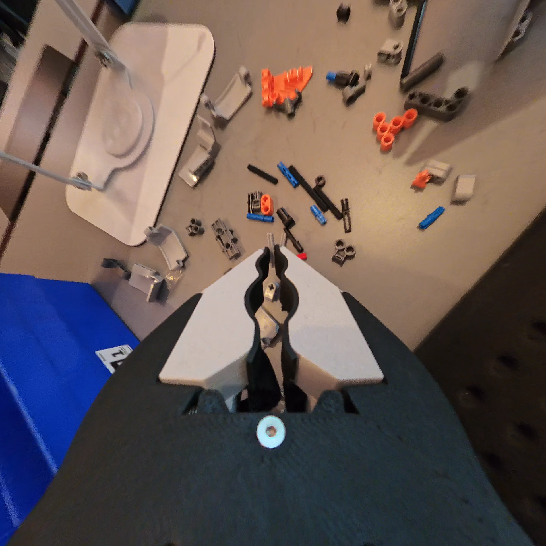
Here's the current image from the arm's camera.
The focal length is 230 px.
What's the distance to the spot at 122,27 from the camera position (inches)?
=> Approximately 10.5 inches.
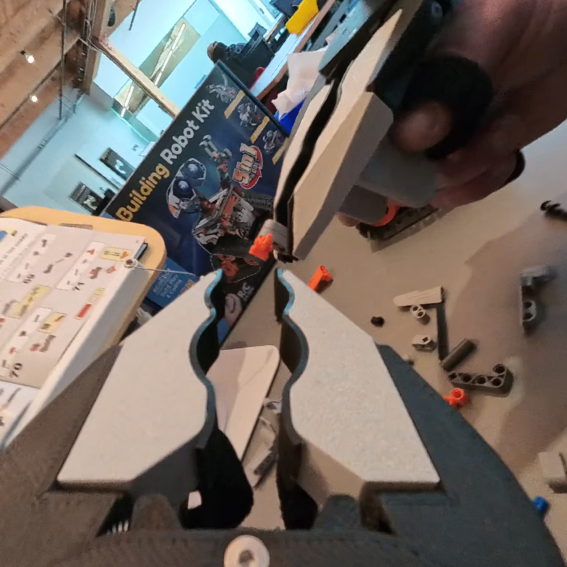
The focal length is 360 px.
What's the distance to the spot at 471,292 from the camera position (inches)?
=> Approximately 10.7 inches.
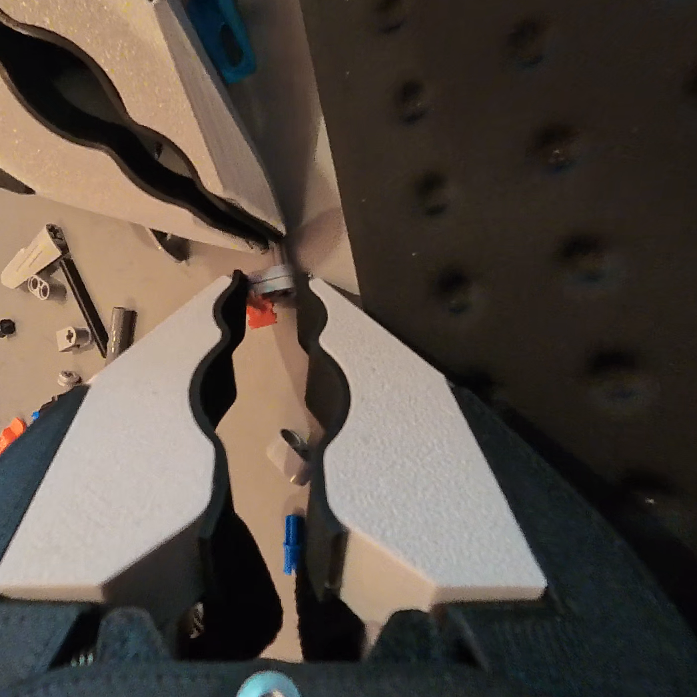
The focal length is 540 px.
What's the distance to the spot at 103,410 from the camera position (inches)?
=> Approximately 3.3 inches.
